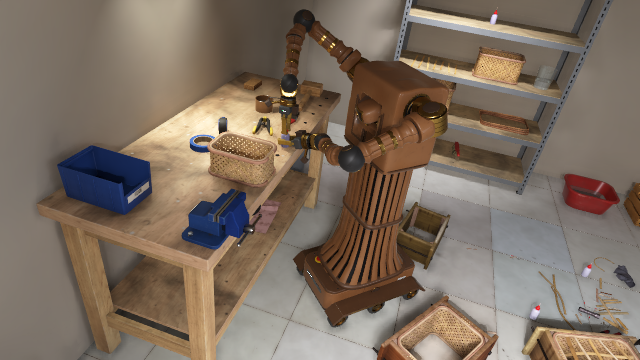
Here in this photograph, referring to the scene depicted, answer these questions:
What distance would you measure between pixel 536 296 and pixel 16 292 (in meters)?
2.457

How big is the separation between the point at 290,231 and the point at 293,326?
0.695 m

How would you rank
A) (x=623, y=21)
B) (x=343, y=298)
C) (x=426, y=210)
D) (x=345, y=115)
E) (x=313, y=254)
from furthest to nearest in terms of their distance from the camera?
(x=345, y=115), (x=623, y=21), (x=426, y=210), (x=313, y=254), (x=343, y=298)

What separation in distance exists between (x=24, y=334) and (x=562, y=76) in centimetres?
359.7

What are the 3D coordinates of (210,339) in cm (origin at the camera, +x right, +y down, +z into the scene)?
(-40.7, 59.2, 154.8)

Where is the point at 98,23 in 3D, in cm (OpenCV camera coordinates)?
(-74.1, -52.4, 139.4)

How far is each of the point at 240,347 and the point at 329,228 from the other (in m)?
0.984

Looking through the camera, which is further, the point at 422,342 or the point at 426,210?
the point at 426,210

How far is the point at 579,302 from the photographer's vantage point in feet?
7.766

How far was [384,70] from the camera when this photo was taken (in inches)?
64.06

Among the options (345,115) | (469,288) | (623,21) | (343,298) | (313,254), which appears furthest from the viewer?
(345,115)

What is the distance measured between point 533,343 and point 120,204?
1906mm

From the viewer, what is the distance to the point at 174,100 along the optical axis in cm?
193.1

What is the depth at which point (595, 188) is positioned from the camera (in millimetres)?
3314

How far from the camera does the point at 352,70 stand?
5.822 ft

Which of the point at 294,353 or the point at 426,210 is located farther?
the point at 426,210

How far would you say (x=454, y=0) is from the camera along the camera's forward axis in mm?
3133

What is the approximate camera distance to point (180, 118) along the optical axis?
1.944 metres

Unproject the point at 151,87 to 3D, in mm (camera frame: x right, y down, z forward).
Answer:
(-706, -388, 1747)

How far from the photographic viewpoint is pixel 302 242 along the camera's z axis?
251.5 centimetres

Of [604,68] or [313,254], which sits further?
[604,68]

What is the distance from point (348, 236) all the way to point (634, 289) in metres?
1.872

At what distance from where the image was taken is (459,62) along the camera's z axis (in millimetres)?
3287
